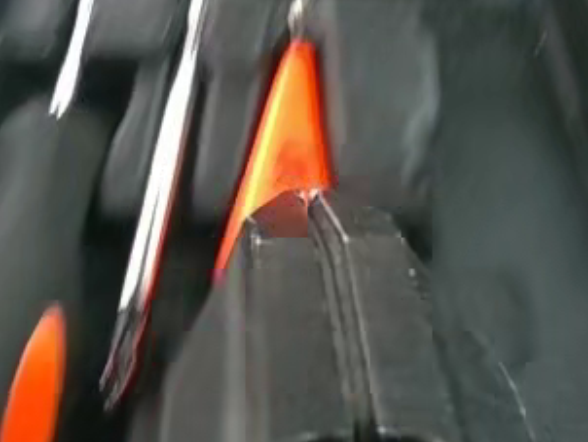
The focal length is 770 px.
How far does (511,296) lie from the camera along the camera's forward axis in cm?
13.2

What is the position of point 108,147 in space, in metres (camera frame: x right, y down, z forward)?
(-0.033, -0.013, 0.133)

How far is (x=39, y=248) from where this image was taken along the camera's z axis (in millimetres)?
116

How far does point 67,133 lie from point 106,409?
0.157 feet

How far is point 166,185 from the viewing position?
126mm

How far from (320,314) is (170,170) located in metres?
0.069

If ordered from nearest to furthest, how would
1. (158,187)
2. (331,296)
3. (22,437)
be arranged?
(331,296) → (22,437) → (158,187)

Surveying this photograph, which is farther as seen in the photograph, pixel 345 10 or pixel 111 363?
pixel 345 10

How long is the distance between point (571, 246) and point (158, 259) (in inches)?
2.81

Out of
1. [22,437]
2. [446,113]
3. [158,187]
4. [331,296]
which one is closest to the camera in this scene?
[331,296]

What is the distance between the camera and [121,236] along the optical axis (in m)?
0.127

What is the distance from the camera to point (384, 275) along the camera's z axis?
69 millimetres

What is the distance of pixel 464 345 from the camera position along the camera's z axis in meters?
0.069

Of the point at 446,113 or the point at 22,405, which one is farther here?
the point at 446,113

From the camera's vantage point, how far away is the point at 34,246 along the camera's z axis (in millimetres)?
116

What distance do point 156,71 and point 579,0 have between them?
0.279 feet

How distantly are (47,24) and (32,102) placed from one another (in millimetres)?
18

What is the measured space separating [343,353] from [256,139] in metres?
0.076

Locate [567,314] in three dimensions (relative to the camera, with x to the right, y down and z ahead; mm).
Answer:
(45, 15, 130)

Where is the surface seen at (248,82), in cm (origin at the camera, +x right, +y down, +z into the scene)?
(-0.8, -2.5, 13.8)

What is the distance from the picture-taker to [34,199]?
0.120 meters

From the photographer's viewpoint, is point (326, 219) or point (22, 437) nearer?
point (326, 219)

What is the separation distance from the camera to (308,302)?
67 millimetres
